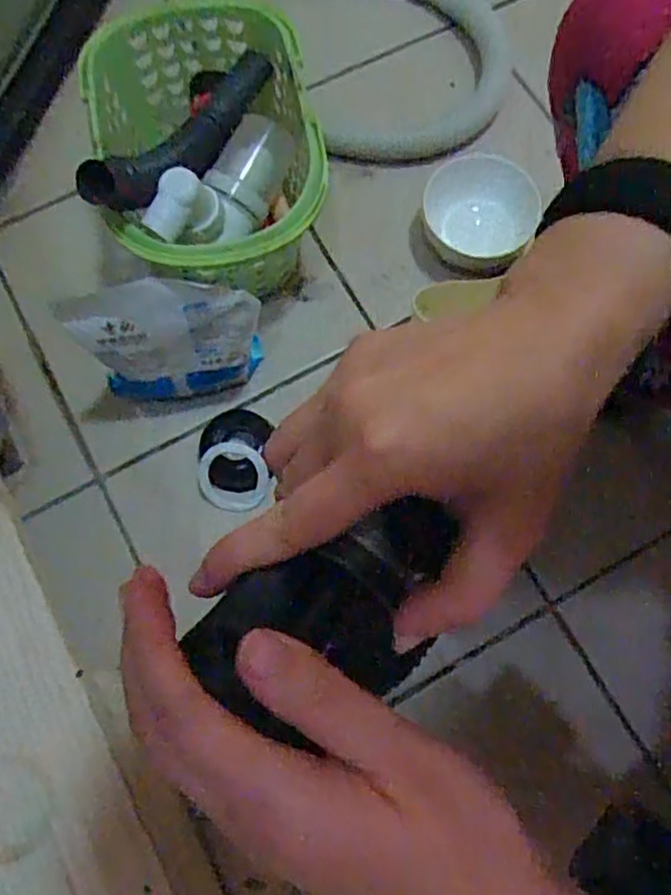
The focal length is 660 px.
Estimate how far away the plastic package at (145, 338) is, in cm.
55.8
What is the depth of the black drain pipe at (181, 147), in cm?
57.3
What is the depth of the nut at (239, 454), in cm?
59.8
